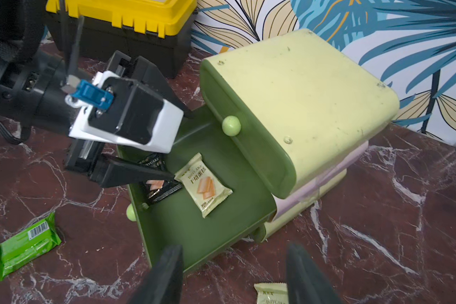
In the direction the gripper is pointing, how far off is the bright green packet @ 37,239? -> About 17.3 centimetres.
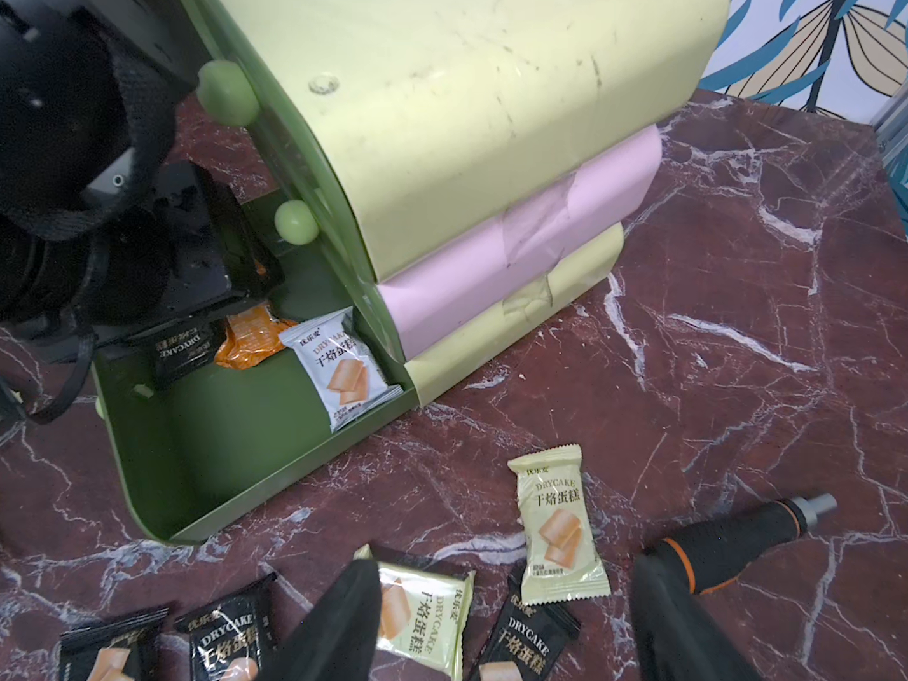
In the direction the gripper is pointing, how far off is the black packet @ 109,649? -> About 7.6 centimetres.
